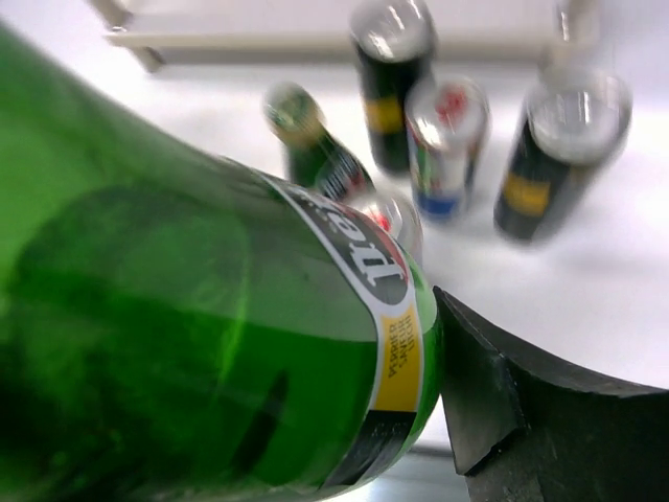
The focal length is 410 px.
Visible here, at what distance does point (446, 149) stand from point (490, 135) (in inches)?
6.20

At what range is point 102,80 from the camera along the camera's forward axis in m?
0.508

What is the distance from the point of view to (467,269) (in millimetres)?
358

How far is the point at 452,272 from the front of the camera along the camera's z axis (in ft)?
1.180

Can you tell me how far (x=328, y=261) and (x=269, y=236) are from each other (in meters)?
0.014

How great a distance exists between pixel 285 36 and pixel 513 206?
0.274 meters

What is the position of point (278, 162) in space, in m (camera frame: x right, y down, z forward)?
(-0.067, -0.089, 0.425)

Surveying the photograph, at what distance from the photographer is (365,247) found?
0.095 metres

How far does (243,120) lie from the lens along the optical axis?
0.450m

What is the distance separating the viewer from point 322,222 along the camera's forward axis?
0.088 meters

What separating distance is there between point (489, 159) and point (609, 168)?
104mm

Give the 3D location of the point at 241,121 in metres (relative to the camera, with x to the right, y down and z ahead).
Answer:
(-0.111, -0.139, 0.449)

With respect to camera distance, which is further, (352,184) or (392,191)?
(352,184)

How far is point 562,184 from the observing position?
25.4 centimetres

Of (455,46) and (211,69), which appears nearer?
(455,46)

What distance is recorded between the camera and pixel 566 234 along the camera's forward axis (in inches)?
13.87

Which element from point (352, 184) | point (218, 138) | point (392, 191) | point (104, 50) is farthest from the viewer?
point (104, 50)

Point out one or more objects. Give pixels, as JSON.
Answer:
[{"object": "green glass bottle", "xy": [200, 315]}]
